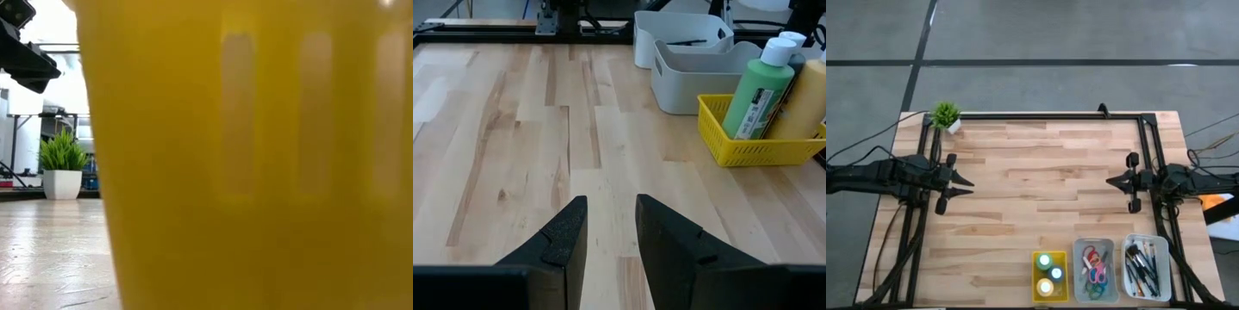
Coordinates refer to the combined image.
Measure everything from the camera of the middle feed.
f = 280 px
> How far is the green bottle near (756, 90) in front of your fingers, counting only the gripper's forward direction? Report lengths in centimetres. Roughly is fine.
23 centimetres.
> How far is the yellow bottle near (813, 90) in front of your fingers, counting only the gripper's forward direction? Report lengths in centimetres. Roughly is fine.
23 centimetres.
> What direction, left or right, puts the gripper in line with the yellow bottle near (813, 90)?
Right.
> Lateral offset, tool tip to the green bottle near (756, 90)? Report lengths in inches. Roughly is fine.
7 inches right.
